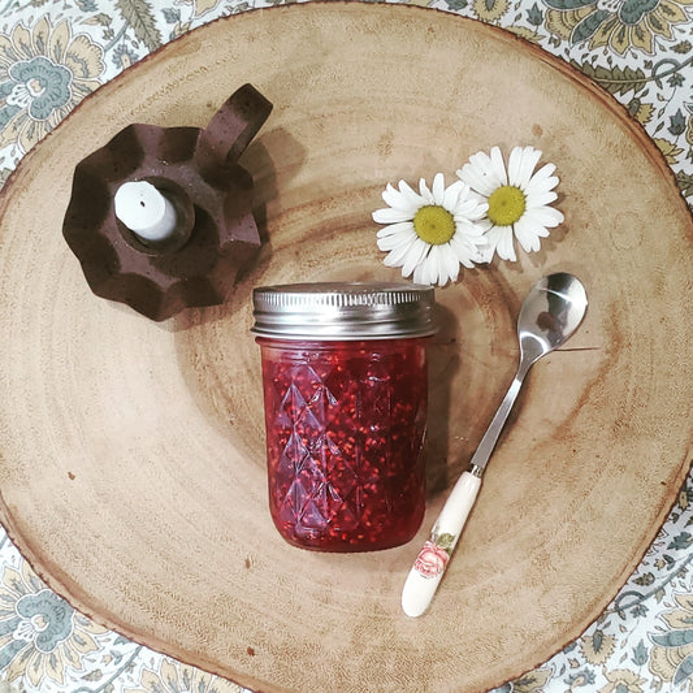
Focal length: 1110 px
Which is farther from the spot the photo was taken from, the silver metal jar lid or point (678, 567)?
Point (678, 567).

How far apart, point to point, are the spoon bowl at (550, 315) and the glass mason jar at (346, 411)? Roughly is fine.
About 4 in.

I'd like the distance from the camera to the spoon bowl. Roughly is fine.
About 18 in.

